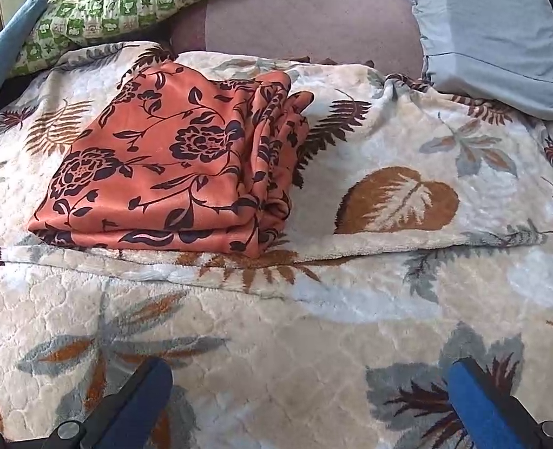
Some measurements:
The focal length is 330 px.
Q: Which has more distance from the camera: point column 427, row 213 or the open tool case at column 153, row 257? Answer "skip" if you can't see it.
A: skip
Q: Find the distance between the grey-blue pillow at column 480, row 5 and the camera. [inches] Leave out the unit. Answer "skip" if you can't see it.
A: 16.7
